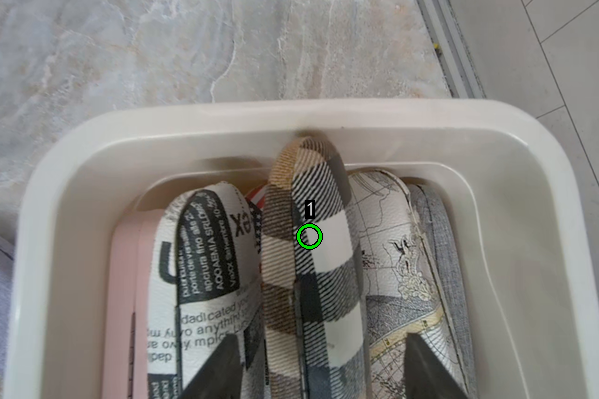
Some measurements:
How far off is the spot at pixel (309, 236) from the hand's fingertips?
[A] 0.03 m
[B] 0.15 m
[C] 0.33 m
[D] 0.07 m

[A]

